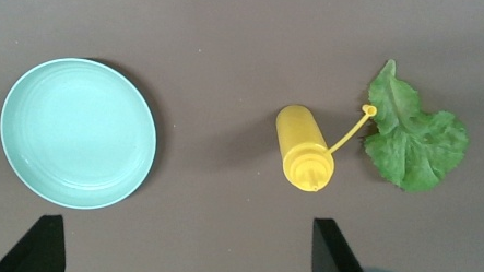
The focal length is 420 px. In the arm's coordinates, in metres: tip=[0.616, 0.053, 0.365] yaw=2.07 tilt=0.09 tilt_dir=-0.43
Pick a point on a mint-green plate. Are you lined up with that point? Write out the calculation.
Mint-green plate: at (78, 123)
Spot straight below the gripper: (228, 73)
Gap right in the picture: about -0.194 m
Gap up in the picture: about -0.065 m
Picture right, in the arm's axes = (cos(yaw), sin(yaw)) = (cos(2.07), sin(2.07)) = (-0.479, 0.878)
Picture up, in the arm's axes = (-sin(yaw), cos(yaw)) = (-0.878, -0.479)
Move = gap right * picture right + gap up * picture up = -0.194 * (-0.479, 0.878) + (-0.065) * (-0.878, -0.479) = (0.150, -0.139) m
Goal = tip + move = (0.616, 0.053) + (0.150, -0.139) = (0.766, -0.086) m
Length of the move = sqrt(0.150^2 + (-0.139)^2) = 0.205 m
Lined up (within 0.02 m)? 0.205 >= 0.02, so no
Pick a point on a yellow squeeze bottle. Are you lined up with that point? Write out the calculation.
Yellow squeeze bottle: at (308, 158)
Spot straight below the gripper: (228, 73)
Gap right in the picture: about 0.078 m
Gap up in the picture: about -0.056 m
Picture right, in the arm's axes = (cos(yaw), sin(yaw)) = (cos(2.07), sin(2.07)) = (-0.479, 0.878)
Picture up, in the arm's axes = (-sin(yaw), cos(yaw)) = (-0.878, -0.479)
Move = gap right * picture right + gap up * picture up = 0.078 * (-0.479, 0.878) + (-0.056) * (-0.878, -0.479) = (0.012, 0.095) m
Goal = tip + move = (0.616, 0.053) + (0.012, 0.095) = (0.628, 0.148) m
Length of the move = sqrt(0.012^2 + 0.095^2) = 0.096 m
Lined up (within 0.02 m)? 0.096 >= 0.02, so no
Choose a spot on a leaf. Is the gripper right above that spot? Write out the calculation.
Leaf: at (417, 145)
Spot straight below the gripper: (228, 73)
Gap right in the picture: about 0.233 m
Gap up in the picture: about -0.091 m
Picture right, in the arm's axes = (cos(yaw), sin(yaw)) = (cos(2.07), sin(2.07)) = (-0.479, 0.878)
Picture up, in the arm's axes = (-sin(yaw), cos(yaw)) = (-0.878, -0.479)
Move = gap right * picture right + gap up * picture up = 0.233 * (-0.479, 0.878) + (-0.091) * (-0.878, -0.479) = (-0.032, 0.248) m
Goal = tip + move = (0.616, 0.053) + (-0.032, 0.248) = (0.584, 0.301) m
Length of the move = sqrt((-0.032)^2 + 0.248^2) = 0.250 m
Lined up (within 0.02 m)? 0.250 >= 0.02, so no
